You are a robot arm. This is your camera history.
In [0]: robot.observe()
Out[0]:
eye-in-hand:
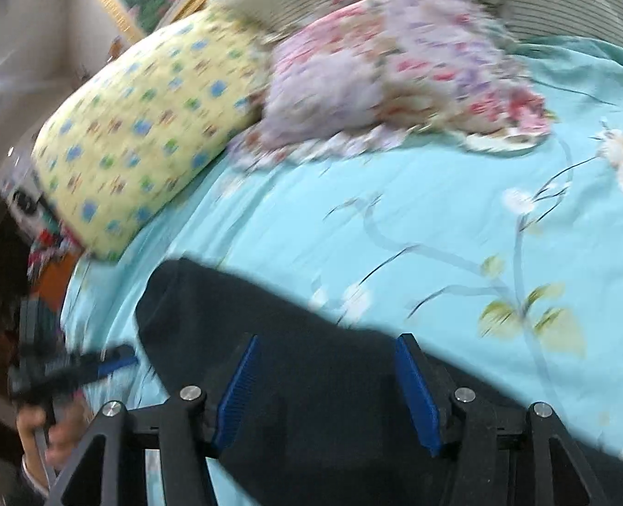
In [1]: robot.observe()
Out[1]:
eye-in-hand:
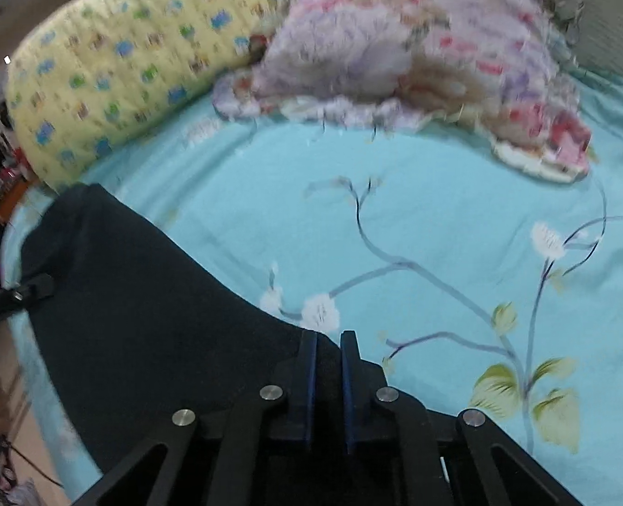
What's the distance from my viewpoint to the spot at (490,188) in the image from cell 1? Roughly 183 mm.
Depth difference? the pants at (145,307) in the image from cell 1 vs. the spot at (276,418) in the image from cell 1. Close to 71 mm.
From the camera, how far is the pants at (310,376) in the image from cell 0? Close to 177 mm.
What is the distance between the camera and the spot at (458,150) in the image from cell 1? 211 mm, roughly.
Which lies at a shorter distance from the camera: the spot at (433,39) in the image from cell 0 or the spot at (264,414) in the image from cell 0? The spot at (264,414) in the image from cell 0 is the nearer one.
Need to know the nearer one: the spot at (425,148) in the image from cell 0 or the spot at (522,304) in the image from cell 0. The spot at (522,304) in the image from cell 0 is nearer the lens.
